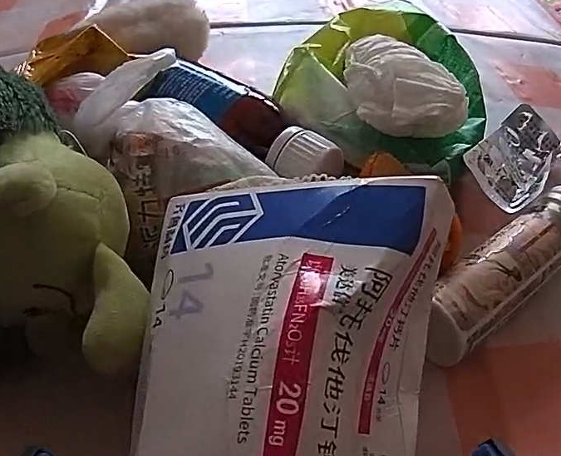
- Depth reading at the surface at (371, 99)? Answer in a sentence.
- It's roughly 0.208 meters from the lens.
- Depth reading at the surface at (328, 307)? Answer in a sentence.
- It's roughly 0.110 meters from the lens.
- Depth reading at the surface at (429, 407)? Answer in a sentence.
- It's roughly 0.166 meters from the lens.
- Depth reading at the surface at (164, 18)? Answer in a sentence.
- It's roughly 0.250 meters from the lens.
